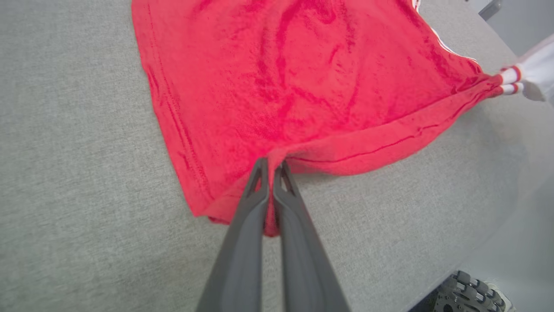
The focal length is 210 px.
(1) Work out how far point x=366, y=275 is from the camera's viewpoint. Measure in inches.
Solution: Approx. 6.8 inches
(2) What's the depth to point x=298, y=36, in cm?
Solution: Approx. 23.8 centimeters
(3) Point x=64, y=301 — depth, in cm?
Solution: Approx. 12.5 centimeters
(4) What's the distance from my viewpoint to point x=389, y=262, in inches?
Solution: Approx. 7.1 inches
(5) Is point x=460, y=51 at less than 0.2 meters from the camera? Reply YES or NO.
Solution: NO
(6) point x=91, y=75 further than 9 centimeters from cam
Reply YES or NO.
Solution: YES
